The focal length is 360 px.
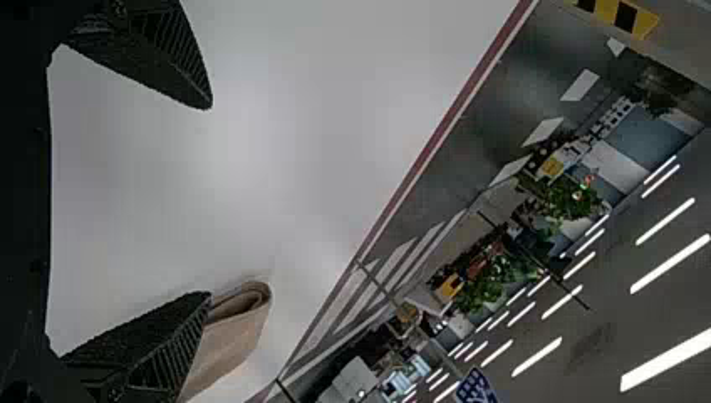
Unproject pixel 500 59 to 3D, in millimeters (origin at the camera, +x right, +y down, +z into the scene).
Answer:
(1144, -1109, 2850)

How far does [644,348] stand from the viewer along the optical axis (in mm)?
4007

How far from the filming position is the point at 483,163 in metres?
4.947

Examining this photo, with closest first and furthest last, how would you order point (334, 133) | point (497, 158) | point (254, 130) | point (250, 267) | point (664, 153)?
point (254, 130), point (334, 133), point (250, 267), point (497, 158), point (664, 153)

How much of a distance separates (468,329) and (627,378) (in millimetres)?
6907

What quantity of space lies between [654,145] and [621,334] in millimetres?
8637

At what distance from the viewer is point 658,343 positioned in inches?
152.74

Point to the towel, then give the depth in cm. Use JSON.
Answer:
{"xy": [230, 334], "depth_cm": 52.6}

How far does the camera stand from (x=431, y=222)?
523.7 centimetres

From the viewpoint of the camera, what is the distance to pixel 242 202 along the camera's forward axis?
37.2 centimetres

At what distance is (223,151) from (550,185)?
9.295m

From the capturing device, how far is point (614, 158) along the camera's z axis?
10369 mm

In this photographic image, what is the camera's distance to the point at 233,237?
40.6cm

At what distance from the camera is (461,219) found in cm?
660.1

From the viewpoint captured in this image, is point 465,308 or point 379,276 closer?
point 379,276

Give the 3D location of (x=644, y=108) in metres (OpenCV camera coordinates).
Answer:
(8.704, -2.764, 10.813)

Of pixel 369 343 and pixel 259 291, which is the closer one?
pixel 259 291

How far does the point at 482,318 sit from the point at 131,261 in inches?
441.64
